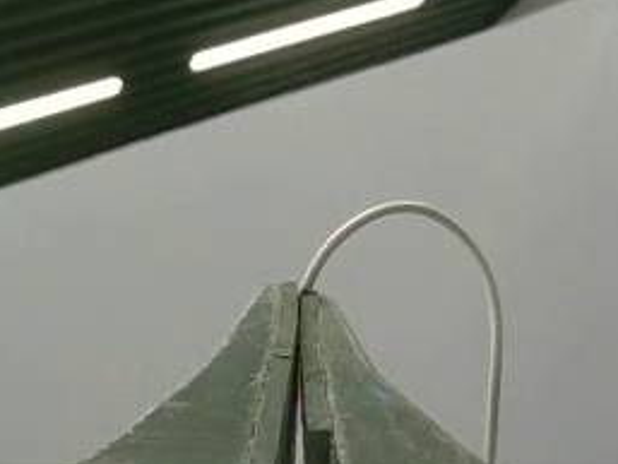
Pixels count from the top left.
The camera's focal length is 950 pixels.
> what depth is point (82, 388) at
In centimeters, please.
71.3 cm from the camera.
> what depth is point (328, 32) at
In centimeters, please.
410.4 cm from the camera.
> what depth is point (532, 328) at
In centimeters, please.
86.7 cm from the camera.
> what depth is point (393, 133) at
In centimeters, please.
88.9 cm from the camera.
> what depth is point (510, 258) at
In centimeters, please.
88.6 cm from the camera.
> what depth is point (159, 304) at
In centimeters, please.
75.8 cm from the camera.
